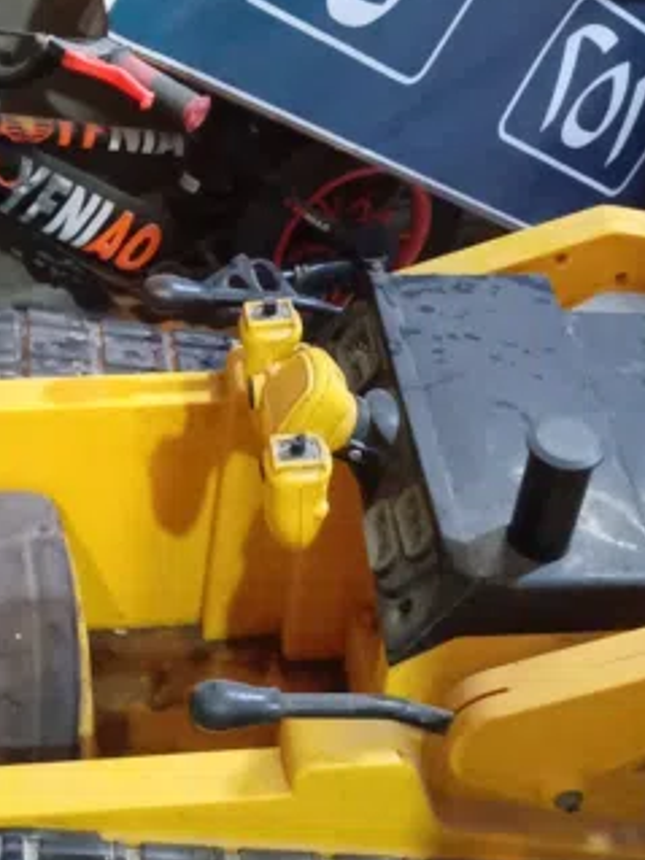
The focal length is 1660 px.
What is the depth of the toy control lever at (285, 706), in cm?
96.5
